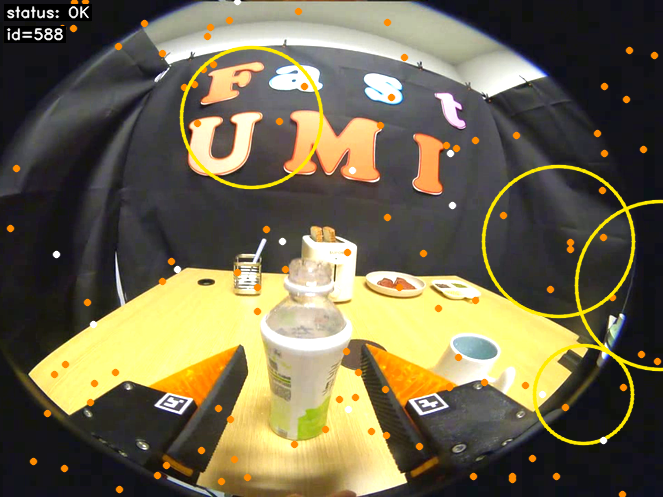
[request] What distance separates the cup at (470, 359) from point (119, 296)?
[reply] 42.8 inches
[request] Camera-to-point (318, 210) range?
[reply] 32.0 inches
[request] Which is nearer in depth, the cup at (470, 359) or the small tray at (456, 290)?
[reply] The cup
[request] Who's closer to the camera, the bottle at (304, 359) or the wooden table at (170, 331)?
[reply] The bottle
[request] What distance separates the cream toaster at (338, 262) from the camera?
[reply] 20.3 inches
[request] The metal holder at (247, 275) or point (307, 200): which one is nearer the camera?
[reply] The metal holder at (247, 275)
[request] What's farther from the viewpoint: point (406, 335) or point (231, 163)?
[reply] Point (231, 163)
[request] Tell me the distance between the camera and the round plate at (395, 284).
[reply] 24.5 inches
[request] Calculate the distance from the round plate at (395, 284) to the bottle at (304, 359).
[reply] 21.6 inches
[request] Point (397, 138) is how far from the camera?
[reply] 32.7 inches
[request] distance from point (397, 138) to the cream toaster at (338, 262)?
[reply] 28.0 inches
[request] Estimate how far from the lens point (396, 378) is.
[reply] 3.8 inches
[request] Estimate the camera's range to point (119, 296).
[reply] 23.3 inches
